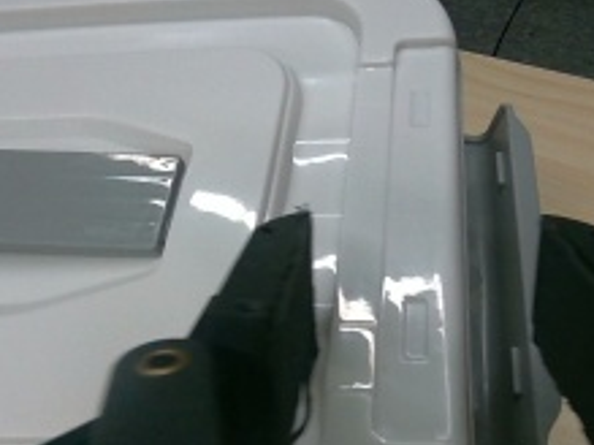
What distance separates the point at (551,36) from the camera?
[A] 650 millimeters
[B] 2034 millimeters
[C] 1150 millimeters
[C]
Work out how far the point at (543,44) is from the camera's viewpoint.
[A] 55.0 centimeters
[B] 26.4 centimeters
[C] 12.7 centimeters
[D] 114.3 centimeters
[D]
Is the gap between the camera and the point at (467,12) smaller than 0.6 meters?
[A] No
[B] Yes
[A]
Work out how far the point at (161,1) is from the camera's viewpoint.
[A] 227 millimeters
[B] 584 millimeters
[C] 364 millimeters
[A]
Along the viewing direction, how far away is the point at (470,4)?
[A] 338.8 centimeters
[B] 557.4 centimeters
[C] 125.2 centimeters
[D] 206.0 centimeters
[C]
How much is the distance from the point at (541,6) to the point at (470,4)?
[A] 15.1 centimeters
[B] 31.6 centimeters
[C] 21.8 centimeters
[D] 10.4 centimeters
[A]
